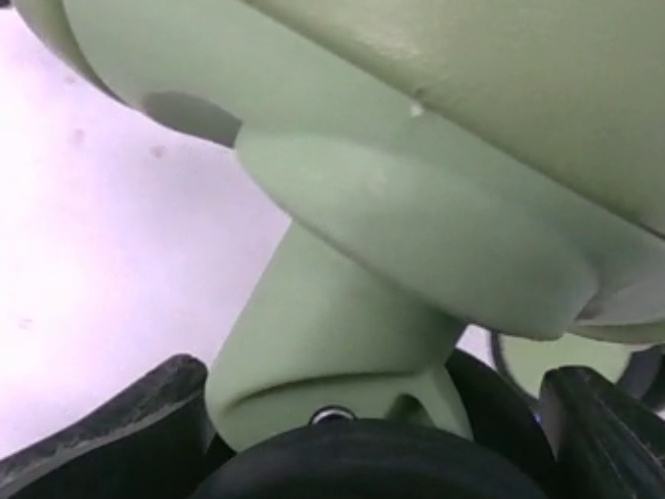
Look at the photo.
From the lens, the point at (389, 332) is about 9.6 cm away.
Measured point to point, the point at (204, 458) and the point at (486, 99) are 6.7 cm apart.
The point at (204, 458) is farther from the camera than the point at (486, 99) by 4.3 cm.
The estimated distance from the point at (316, 16) to the point at (425, 135) is 1.4 cm.
